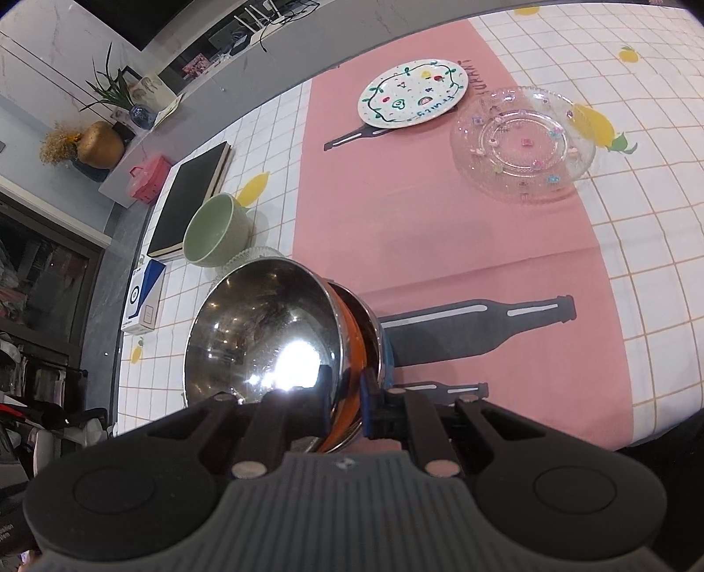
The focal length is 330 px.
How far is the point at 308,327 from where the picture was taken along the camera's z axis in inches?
7.32

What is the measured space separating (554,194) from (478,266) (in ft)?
0.317

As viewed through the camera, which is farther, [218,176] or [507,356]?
[218,176]

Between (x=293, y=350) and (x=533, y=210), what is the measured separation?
219mm

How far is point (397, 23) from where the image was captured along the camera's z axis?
103.5 cm

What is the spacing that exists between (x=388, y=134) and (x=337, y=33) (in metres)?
1.197

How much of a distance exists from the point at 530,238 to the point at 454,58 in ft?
0.971

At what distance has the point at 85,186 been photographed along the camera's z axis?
176.6cm

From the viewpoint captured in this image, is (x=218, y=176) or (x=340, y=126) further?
(x=218, y=176)

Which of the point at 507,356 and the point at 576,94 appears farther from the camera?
the point at 576,94

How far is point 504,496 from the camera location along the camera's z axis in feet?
0.150

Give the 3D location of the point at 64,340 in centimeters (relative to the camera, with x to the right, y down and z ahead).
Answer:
(-196.2, 29.8, 165.5)

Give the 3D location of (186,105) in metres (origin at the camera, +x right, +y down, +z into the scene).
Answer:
(-0.818, -0.981, 1.338)

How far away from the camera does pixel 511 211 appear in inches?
9.77

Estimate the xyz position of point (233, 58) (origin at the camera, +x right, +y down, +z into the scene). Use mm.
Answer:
(-525, -1107, 1167)

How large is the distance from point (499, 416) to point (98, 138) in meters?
2.320

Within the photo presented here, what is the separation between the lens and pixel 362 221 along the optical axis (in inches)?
12.67

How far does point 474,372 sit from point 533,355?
4.6cm

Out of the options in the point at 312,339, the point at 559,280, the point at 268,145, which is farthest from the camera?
the point at 268,145

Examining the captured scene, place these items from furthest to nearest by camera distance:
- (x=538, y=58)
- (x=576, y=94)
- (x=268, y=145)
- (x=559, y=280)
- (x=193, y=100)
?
(x=193, y=100), (x=268, y=145), (x=538, y=58), (x=576, y=94), (x=559, y=280)

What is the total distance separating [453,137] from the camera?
0.301 meters

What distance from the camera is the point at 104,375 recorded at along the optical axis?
1.387 meters

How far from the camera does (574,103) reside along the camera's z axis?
0.789ft
